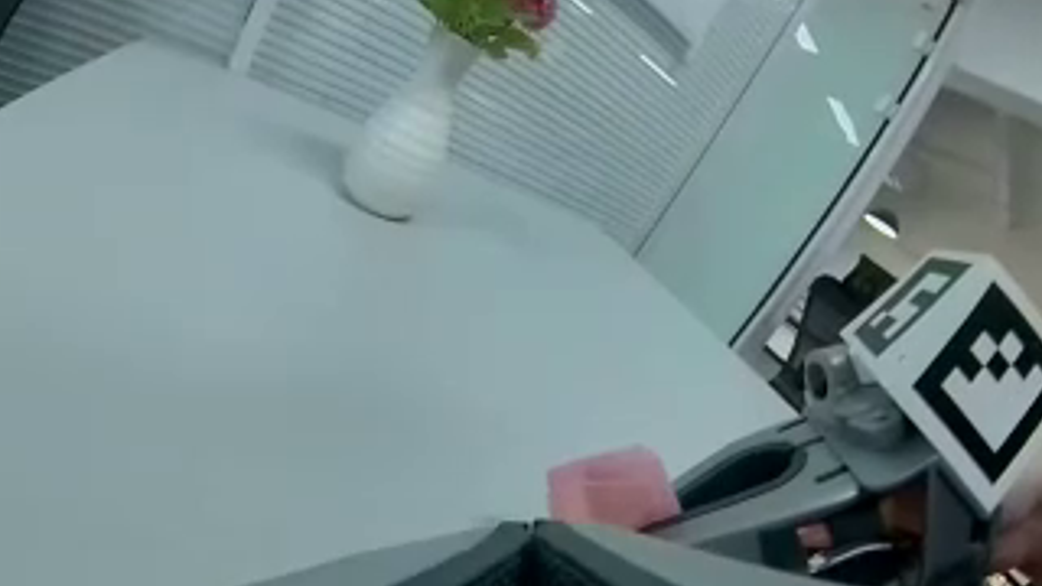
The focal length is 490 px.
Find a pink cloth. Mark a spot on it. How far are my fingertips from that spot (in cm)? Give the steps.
Where the fingertips would meet: pixel (575, 507), depth: about 11.0 cm
Pink cloth: pixel (613, 493), depth: about 20.0 cm
Ahead = object depth - fingertip depth = 20.0 - 11.0 = 9.0 cm
Right of the fingertips: about 2.3 cm
Down from the fingertips: about 3.8 cm
Straight-line distance = sqrt(ahead^2 + right^2 + down^2) = sqrt(9.0^2 + 2.3^2 + 3.8^2) = 10.0 cm
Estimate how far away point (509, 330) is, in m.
0.437
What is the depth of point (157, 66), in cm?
54.0
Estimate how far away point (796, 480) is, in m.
0.177
